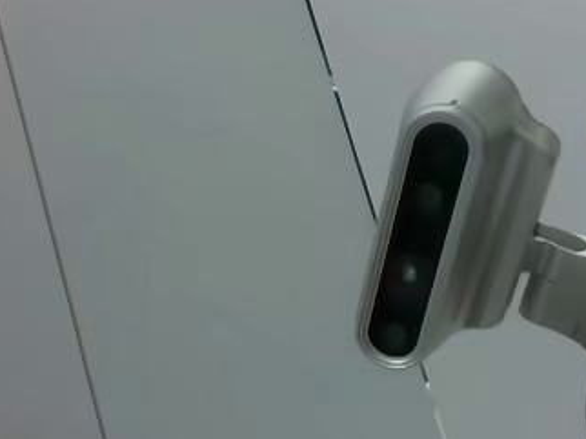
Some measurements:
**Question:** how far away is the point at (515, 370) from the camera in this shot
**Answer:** 91.1 cm

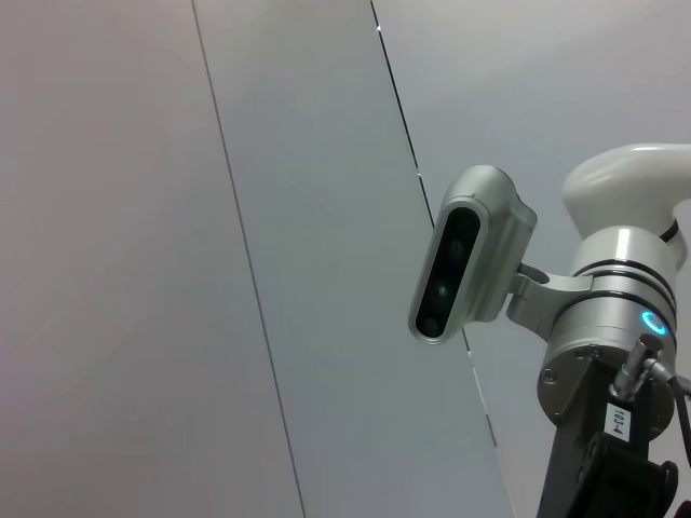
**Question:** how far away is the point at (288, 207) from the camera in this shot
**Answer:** 71.0 cm

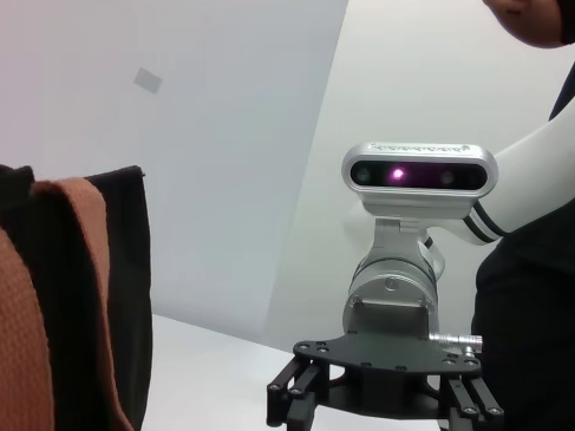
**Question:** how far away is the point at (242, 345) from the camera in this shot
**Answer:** 79.5 cm

